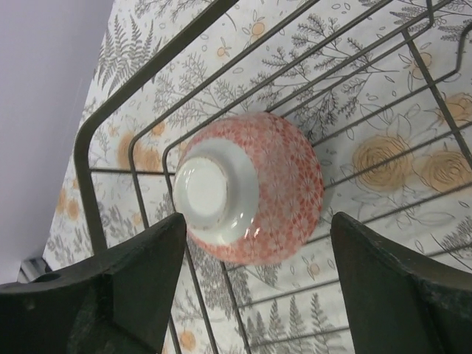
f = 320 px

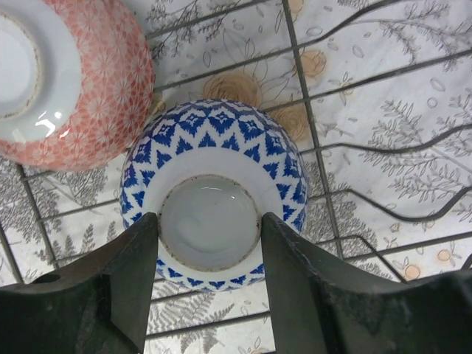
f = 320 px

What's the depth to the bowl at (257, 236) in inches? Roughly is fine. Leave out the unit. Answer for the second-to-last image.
8
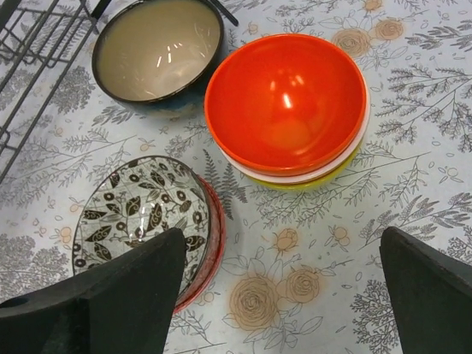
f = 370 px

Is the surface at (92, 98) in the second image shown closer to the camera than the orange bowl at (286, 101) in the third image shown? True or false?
true
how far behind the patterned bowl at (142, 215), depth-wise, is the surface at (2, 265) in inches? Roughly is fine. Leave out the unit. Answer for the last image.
2
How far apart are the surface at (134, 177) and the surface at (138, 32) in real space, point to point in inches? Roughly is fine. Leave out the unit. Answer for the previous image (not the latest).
3
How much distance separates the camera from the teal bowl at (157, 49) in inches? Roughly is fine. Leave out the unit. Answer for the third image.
15
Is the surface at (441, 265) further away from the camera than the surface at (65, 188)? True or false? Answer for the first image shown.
false
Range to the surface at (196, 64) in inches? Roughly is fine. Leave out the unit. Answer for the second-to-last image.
8
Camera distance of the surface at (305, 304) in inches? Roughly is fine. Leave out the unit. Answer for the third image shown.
11
